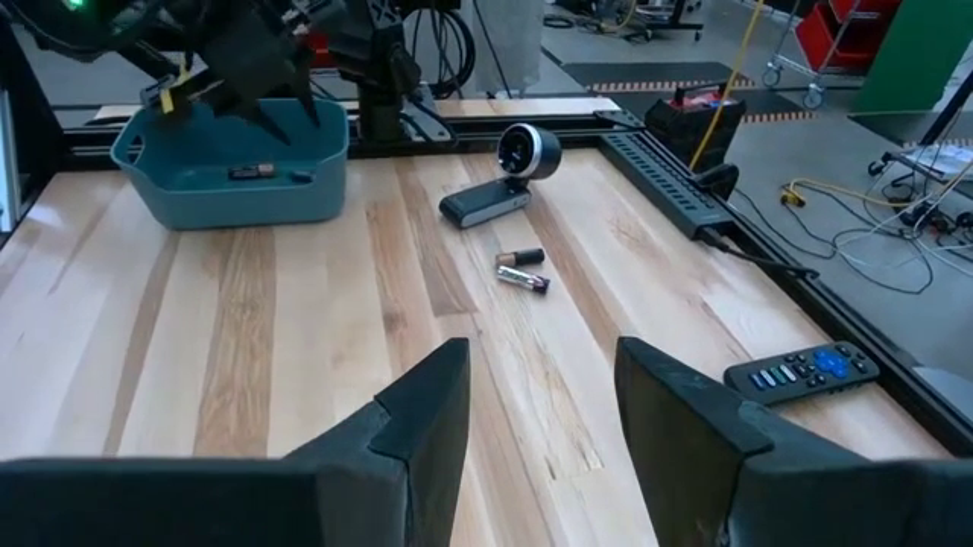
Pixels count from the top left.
**In Hebrew reading order, which of the remote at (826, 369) or the black-and-copper battery at (525, 280) would be read first?**
The remote

**If someone wants the gripper to touch the remote, which way, left or right, should they move it in the camera's view?**
Right

